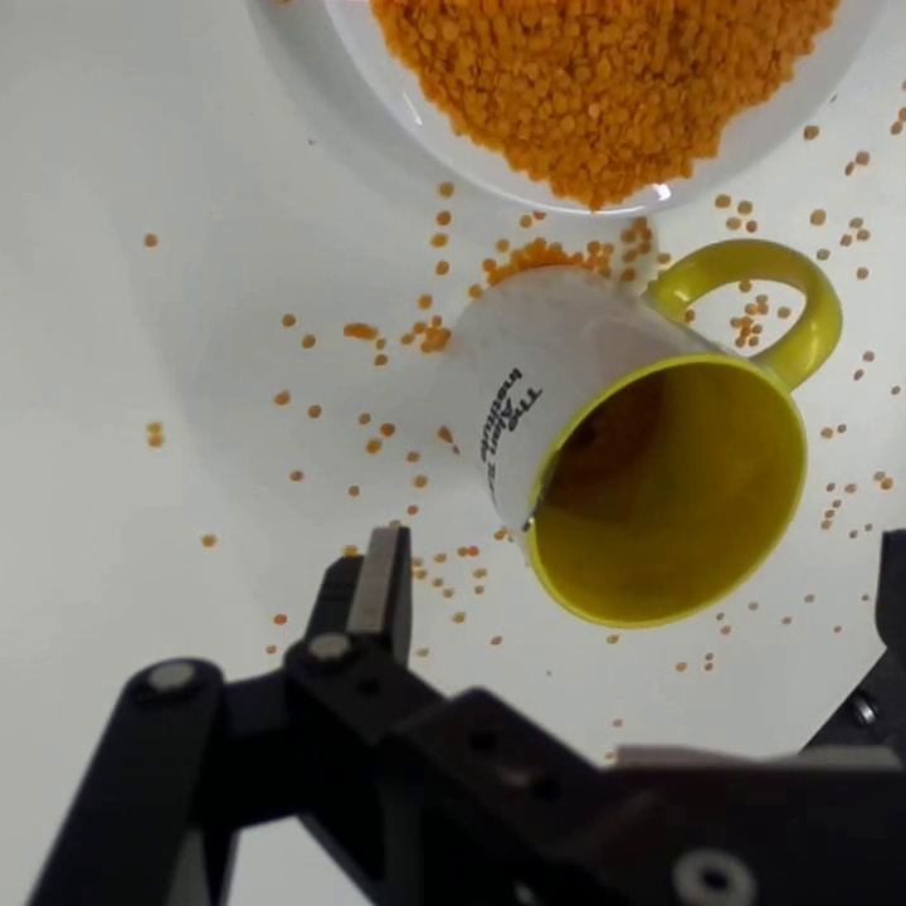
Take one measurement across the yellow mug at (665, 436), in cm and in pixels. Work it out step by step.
Real span ≈ 8.7 cm
Opposite edges: (476, 464), (800, 417)
Span in the image = √((800 - 476)² + (464 - 417)²) = 327 px
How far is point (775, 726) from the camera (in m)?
0.441
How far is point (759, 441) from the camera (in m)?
0.242
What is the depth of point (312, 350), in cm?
27.9
